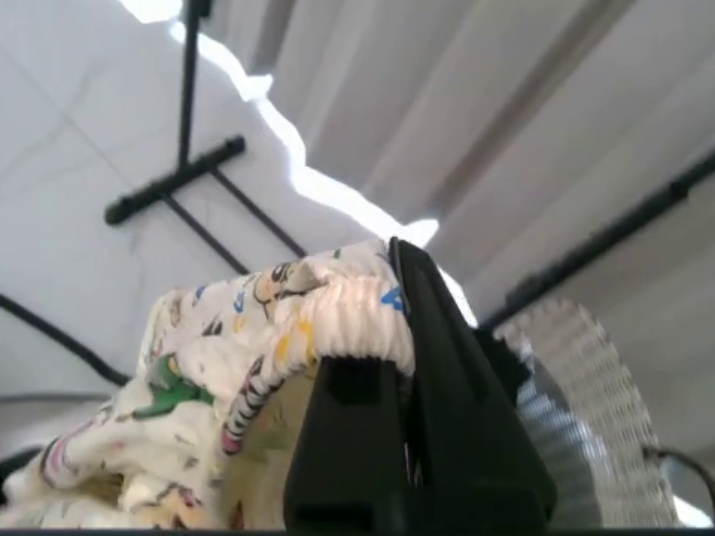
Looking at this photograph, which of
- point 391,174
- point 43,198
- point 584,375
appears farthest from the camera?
point 391,174

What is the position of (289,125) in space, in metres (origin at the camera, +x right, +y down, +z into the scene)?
(-0.193, -0.401, 1.355)

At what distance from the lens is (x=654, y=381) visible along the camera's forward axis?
1.046 meters

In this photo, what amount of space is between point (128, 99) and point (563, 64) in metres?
1.022

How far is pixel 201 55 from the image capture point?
1365mm

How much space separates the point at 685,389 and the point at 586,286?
292mm

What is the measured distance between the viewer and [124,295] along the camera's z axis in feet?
3.254

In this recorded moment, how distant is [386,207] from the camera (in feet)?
4.270

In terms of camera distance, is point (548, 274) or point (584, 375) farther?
point (584, 375)

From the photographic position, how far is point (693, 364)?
0.971m

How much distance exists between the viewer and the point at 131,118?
1.196 metres

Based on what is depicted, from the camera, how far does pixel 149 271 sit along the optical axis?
1.035 m

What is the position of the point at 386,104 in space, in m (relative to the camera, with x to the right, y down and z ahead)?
(0.065, -0.377, 1.115)

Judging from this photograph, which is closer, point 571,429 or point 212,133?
point 571,429

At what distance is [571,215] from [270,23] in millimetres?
874

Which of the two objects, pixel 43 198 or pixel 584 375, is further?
pixel 43 198

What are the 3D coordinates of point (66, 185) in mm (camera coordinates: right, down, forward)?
(-654, -186, 1057)

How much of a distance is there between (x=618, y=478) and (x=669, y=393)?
388 millimetres

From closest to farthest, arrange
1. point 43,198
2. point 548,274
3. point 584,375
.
point 548,274, point 584,375, point 43,198

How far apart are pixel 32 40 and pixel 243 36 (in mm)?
532

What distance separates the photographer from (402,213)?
4.217 feet

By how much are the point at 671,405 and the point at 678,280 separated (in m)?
0.321

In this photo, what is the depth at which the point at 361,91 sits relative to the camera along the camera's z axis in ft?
3.682
